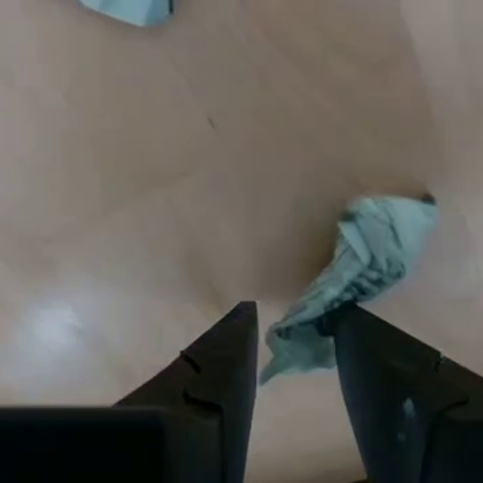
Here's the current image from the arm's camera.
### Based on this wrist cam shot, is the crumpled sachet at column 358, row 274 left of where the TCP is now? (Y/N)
N.

